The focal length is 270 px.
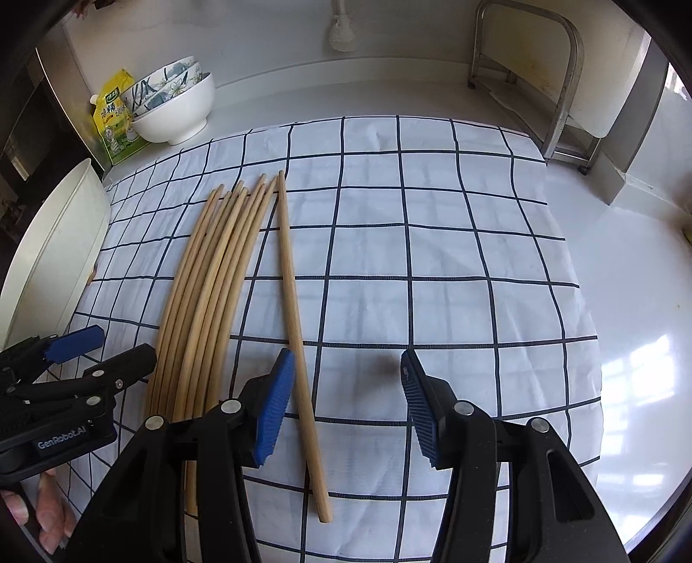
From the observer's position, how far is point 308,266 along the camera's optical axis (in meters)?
0.16

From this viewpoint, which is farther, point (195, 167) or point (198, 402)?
point (195, 167)

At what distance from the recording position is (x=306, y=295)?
0.491ft

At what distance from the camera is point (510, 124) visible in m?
0.22

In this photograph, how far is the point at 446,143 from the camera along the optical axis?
0.18m

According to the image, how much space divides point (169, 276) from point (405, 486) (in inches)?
8.02

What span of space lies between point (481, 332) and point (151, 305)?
220 millimetres

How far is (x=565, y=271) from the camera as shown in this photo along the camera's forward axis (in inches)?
5.33

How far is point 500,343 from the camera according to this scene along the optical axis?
0.406ft

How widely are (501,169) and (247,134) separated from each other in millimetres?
232

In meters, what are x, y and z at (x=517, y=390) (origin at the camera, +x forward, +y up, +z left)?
(0.112, -0.049, -0.088)

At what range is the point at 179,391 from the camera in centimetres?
12.0

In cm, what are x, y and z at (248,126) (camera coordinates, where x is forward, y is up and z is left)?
(26.6, 21.1, 12.4)

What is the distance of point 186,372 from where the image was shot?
12.5cm

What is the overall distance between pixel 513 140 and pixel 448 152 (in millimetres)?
67

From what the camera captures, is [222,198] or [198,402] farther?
[222,198]

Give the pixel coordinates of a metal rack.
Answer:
(554,87)

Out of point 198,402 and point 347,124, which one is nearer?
point 198,402

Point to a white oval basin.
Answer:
(56, 260)
